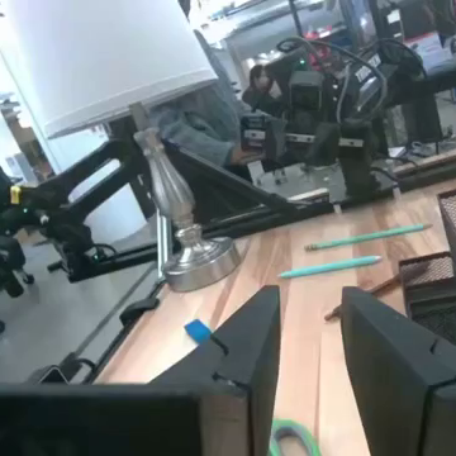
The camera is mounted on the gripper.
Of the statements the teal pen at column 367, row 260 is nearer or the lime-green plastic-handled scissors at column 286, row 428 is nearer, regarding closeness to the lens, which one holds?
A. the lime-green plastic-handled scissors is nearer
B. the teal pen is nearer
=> A. the lime-green plastic-handled scissors is nearer
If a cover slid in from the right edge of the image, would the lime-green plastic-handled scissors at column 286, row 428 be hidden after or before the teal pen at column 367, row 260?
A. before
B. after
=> B. after
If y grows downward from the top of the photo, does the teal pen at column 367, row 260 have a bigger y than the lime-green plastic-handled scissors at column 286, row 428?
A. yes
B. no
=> B. no
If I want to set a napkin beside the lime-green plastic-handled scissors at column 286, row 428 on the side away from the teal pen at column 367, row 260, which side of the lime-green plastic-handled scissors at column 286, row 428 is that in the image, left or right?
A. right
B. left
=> B. left
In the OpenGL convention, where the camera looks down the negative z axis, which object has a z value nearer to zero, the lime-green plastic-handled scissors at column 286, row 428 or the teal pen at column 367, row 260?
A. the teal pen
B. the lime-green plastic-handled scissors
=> B. the lime-green plastic-handled scissors
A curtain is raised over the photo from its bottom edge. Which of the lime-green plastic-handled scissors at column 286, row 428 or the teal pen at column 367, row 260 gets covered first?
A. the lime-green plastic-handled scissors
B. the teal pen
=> A. the lime-green plastic-handled scissors
